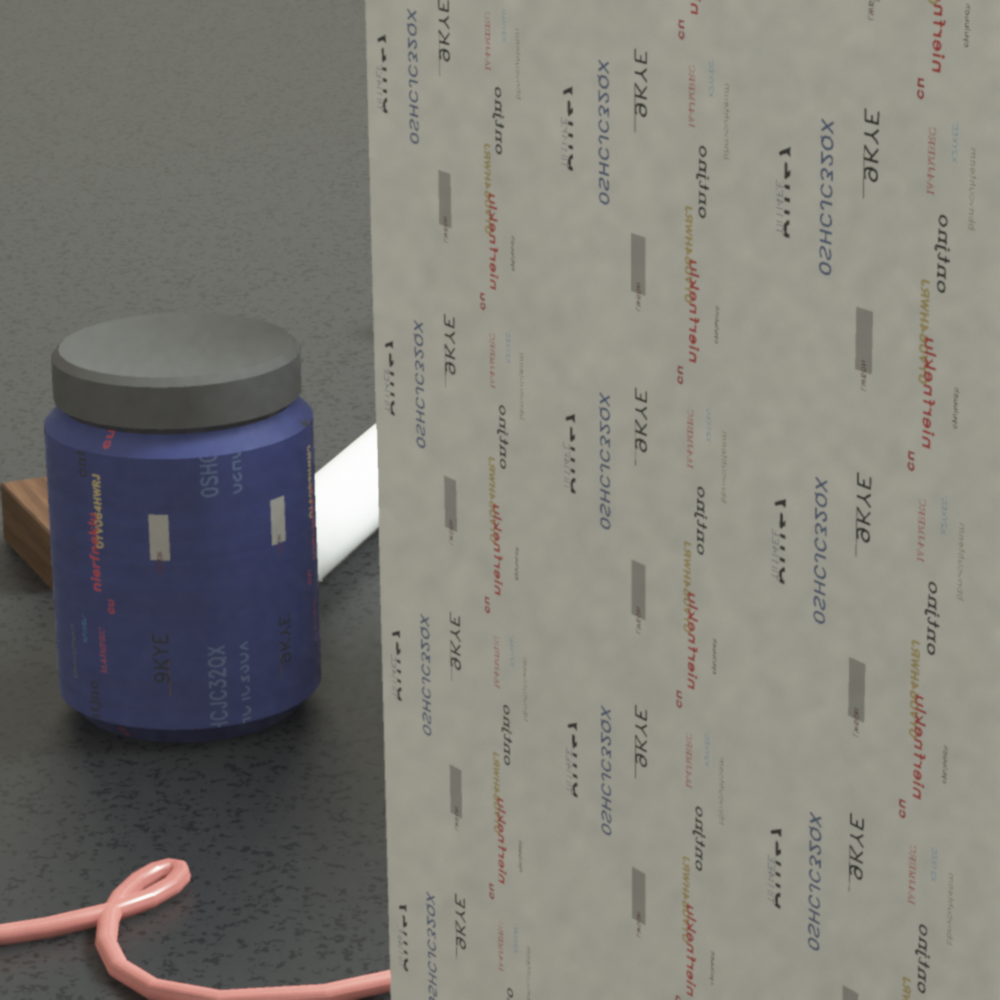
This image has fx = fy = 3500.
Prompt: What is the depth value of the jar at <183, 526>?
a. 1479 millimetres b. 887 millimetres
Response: b.

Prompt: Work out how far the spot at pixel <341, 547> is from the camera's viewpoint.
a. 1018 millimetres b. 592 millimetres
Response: a.

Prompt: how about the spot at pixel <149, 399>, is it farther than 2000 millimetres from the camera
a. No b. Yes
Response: a.

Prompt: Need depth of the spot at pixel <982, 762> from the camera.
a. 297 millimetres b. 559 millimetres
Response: b.

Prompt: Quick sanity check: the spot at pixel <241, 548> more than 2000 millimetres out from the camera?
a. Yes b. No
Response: b.

